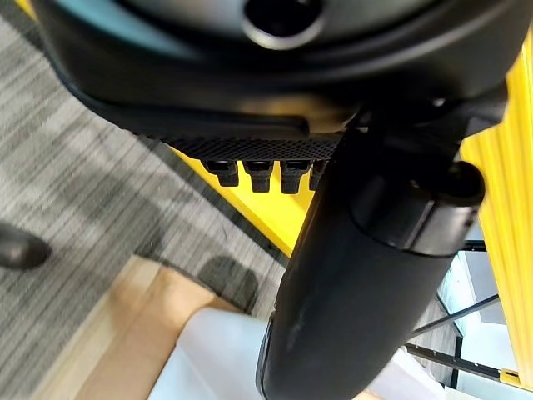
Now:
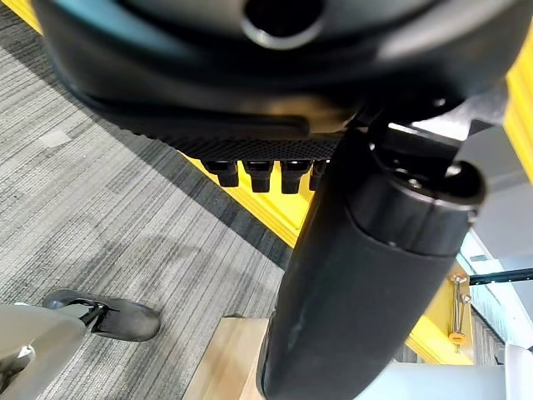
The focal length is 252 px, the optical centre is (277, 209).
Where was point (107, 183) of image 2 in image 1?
out of view
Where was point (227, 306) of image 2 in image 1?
[142, 243]
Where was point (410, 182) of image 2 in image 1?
on the gripper
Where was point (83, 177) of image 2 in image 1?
out of view
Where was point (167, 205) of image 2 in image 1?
[62, 113]
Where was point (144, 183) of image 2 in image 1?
[29, 80]
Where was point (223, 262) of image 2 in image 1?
[140, 194]
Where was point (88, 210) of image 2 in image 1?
out of view
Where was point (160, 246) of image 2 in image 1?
[49, 164]
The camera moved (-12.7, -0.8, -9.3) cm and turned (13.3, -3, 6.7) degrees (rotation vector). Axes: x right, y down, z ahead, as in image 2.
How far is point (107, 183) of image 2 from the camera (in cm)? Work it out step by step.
Match in image 1: out of view, so can't triangulate
Estimated depth ≈ 56.6 cm
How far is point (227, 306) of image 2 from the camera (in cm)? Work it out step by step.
Match in image 1: (142, 243)
Lens distortion: small
Without the rotation = (142, 243) rotated by (-13.3, 3, -6.7) degrees = (159, 320)
Parallax in x = 159 - 227 = -68 px
Pixels from centre = 159 - 277 = -118 px
Depth = (focal length · move right - pixels from centre · move ahead) / parallax = (252 · (-12.7) - (-118) · (-9.3)) / (-68) = (-3200.4 - 1097.4) / (-68) = -4297.8 / (-68) = 63.2 cm
